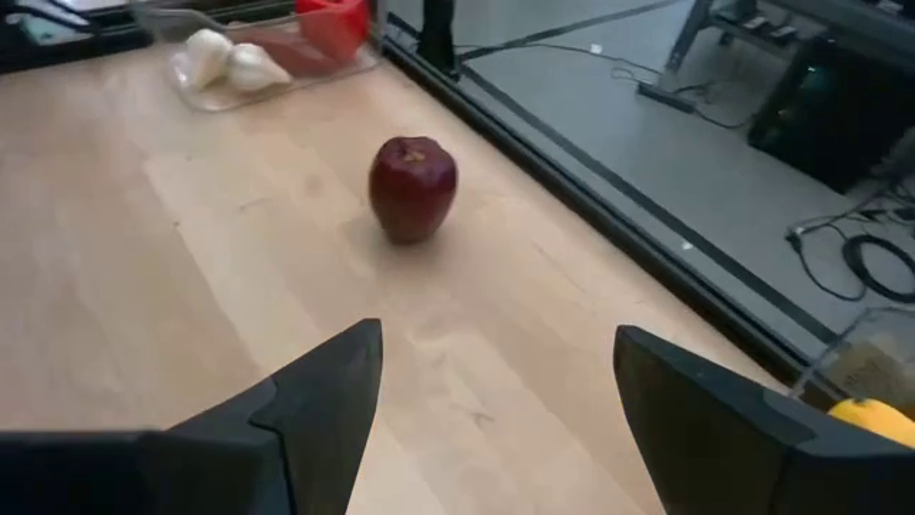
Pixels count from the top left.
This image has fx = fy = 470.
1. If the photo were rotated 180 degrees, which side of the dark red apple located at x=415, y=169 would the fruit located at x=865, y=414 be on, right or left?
left
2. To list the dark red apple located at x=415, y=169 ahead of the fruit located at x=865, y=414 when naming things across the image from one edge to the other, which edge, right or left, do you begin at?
left
